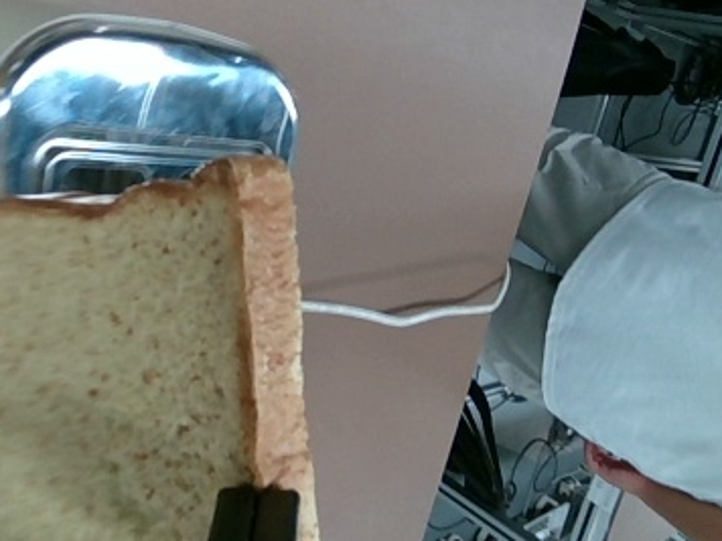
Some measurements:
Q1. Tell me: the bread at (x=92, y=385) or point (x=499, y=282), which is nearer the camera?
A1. bread at (x=92, y=385)

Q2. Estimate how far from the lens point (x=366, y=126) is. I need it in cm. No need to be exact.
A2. 65

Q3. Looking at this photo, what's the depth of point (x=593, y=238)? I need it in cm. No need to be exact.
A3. 107

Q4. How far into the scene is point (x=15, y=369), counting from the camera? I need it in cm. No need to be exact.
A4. 18

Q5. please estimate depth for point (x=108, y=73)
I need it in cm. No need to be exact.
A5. 28

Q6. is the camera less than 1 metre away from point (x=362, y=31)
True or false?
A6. True.

